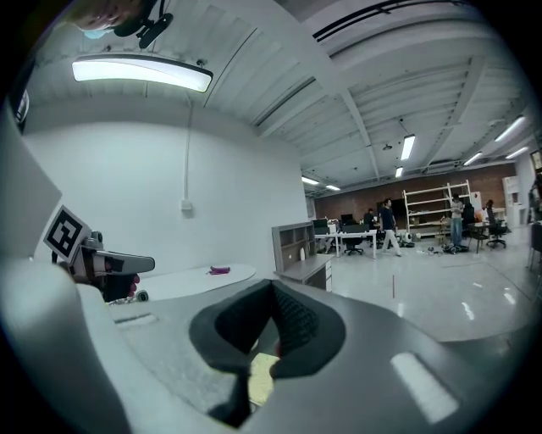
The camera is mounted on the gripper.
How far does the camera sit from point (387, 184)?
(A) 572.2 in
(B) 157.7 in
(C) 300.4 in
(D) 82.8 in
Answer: B
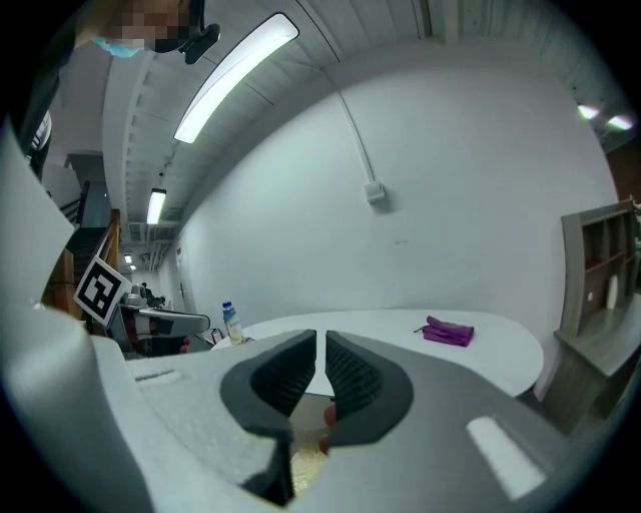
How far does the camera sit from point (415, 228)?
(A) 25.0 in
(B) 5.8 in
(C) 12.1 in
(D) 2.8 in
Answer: A
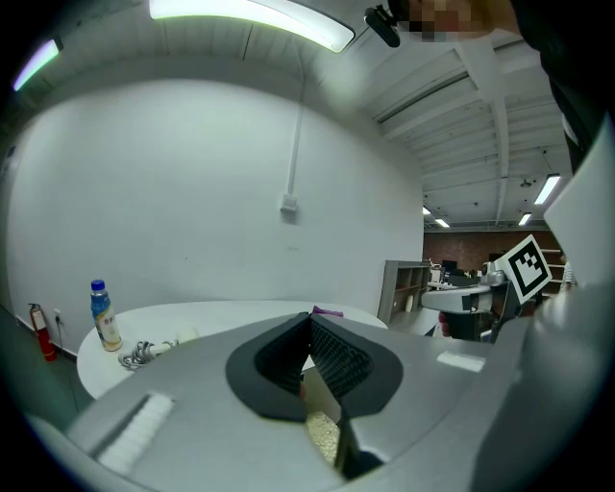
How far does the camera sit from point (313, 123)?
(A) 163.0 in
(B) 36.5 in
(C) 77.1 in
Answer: B
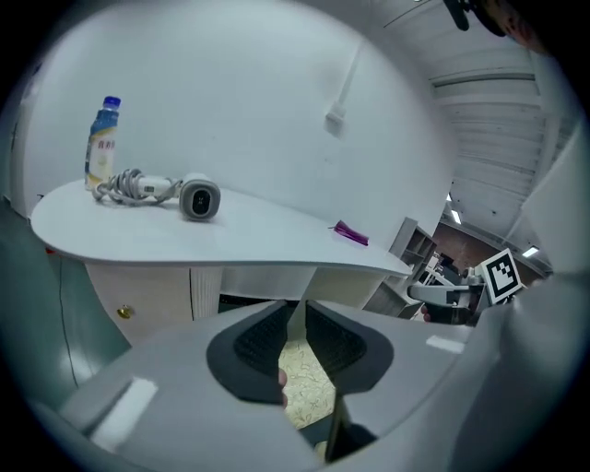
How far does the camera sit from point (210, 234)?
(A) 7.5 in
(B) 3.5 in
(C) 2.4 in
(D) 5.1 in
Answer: A
